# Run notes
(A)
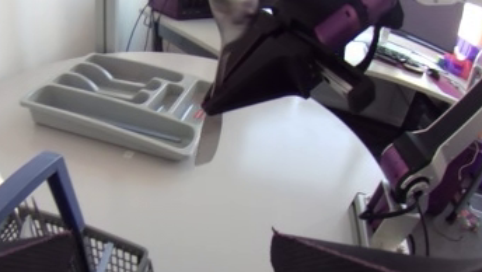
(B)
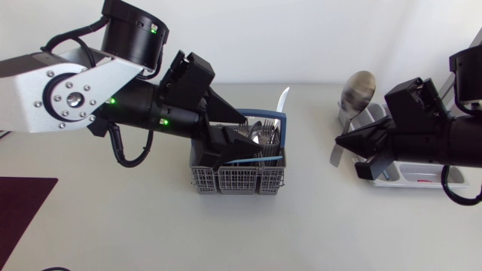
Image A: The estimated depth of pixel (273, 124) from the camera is 70.0 centimeters.
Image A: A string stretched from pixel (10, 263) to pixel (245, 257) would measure 37.5 centimeters.
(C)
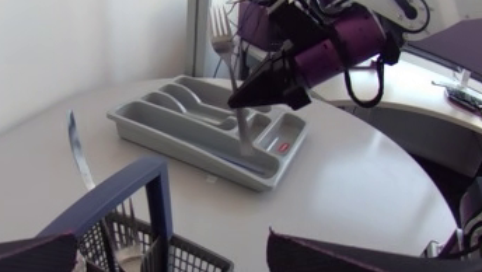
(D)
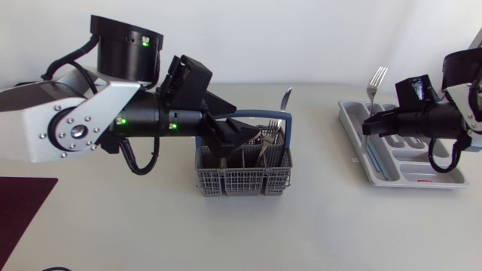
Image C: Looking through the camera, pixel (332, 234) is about 46.9 centimeters away.
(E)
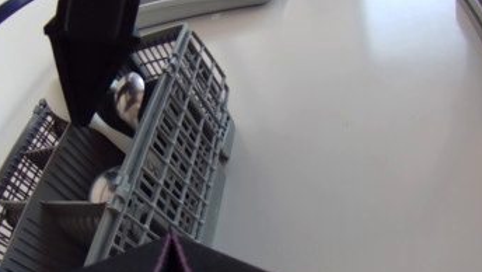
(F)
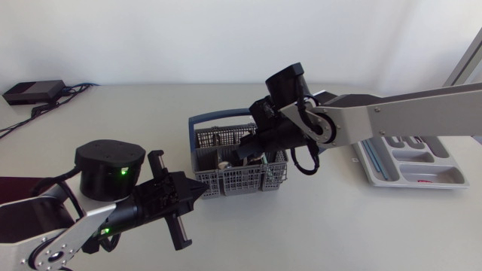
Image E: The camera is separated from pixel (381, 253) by 19.4 centimeters.
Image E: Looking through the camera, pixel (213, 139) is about 25.3 centimeters away.
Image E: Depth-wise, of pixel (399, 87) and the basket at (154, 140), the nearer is the basket at (154, 140).
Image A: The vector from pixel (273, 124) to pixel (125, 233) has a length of 41.5 centimeters.
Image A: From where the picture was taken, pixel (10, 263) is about 5.3 centimeters away.
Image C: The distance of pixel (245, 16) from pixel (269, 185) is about 107.9 centimeters.
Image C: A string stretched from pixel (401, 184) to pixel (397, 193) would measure 4.1 centimeters.
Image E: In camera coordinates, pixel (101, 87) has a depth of 18.2 centimeters.
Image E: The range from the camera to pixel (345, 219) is 22.0 centimeters.
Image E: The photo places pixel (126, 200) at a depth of 15.5 centimeters.
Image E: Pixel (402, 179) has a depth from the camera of 22.4 centimeters.
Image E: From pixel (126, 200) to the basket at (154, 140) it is 4.6 centimeters.
